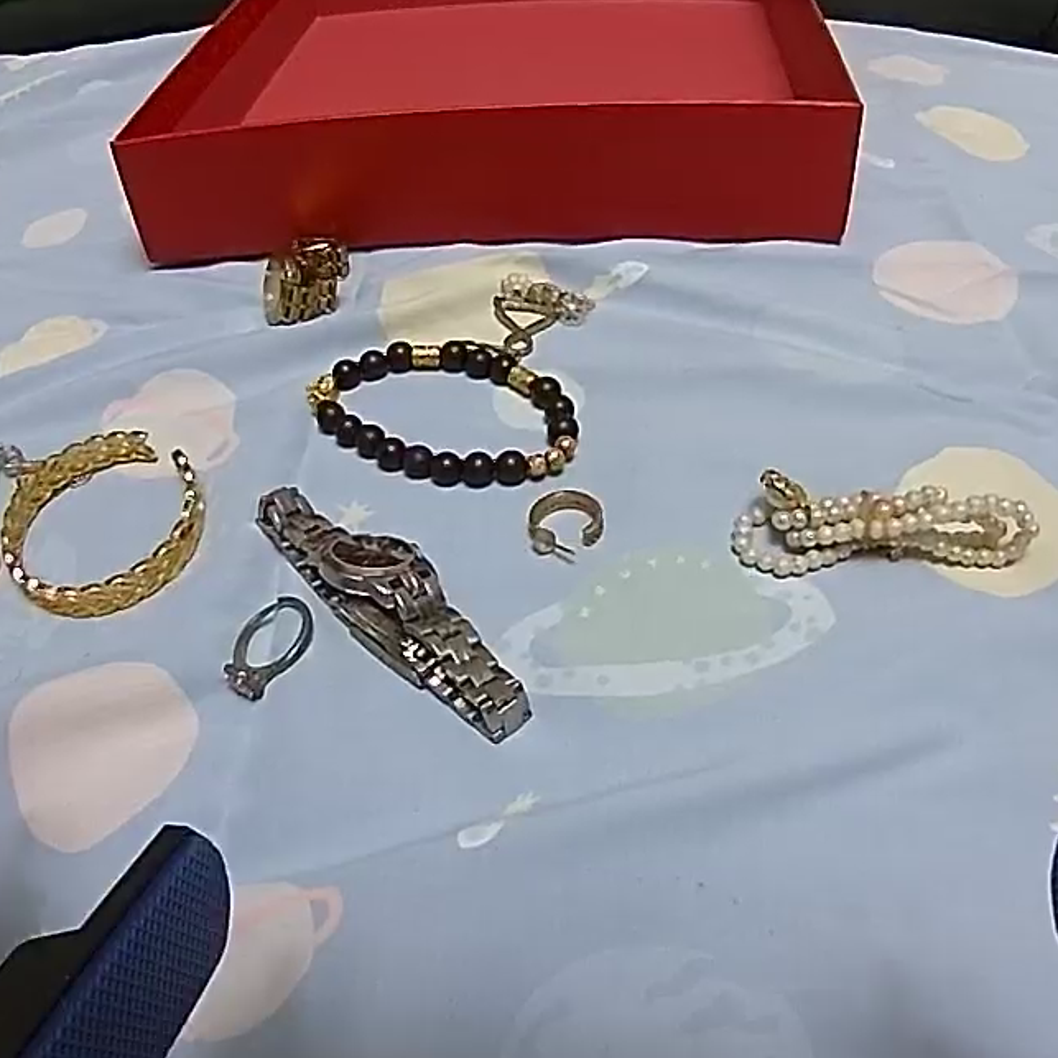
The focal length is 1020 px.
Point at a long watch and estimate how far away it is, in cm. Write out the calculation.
Pixel: (379, 583)
Edge pixels: (358, 640), (435, 573)
Span in pixels = √((435 - 358)² + (640 - 573)²) = 102 px
True span ≈ 2.3 cm
Distance = focal length · true span / span in pixels = 1020 · 2.3 / 102 = 23.0 cm
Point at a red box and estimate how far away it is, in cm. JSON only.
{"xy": [570, 78], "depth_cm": 40.4}
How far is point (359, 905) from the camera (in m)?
0.175
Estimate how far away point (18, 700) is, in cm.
20.3
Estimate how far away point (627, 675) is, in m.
0.210
